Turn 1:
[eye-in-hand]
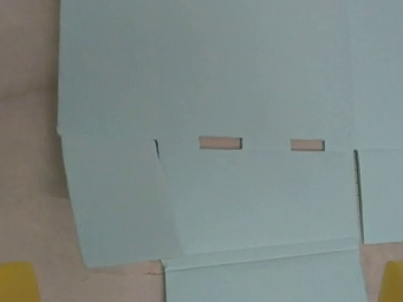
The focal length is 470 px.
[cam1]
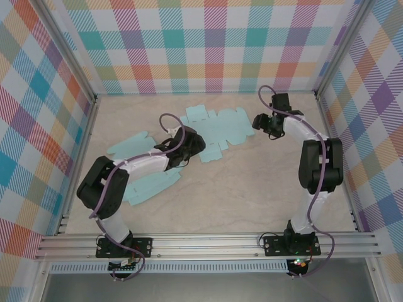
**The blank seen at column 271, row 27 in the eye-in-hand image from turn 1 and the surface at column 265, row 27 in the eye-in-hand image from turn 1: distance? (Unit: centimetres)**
0.3cm.

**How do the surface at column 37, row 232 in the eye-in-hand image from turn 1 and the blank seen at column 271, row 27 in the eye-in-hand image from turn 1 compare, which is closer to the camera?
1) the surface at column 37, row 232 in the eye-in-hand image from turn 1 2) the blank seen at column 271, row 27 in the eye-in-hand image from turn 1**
1) the surface at column 37, row 232 in the eye-in-hand image from turn 1

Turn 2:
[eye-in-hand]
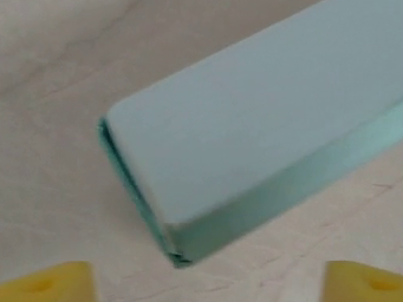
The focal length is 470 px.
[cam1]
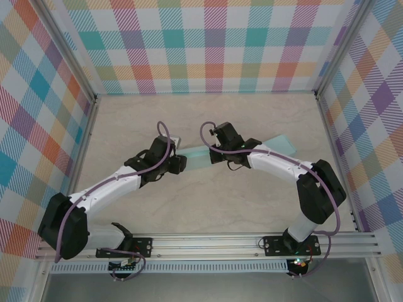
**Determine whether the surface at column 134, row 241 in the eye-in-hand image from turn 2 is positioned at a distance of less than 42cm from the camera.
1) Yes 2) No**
1) Yes

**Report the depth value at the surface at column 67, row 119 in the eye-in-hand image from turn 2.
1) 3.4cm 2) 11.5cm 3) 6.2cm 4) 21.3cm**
4) 21.3cm

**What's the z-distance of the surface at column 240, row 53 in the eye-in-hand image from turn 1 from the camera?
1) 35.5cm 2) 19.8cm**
2) 19.8cm

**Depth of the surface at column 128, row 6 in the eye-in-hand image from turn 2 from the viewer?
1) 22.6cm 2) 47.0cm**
1) 22.6cm

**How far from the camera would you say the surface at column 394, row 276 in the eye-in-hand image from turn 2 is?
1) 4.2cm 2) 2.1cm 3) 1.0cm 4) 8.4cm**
4) 8.4cm

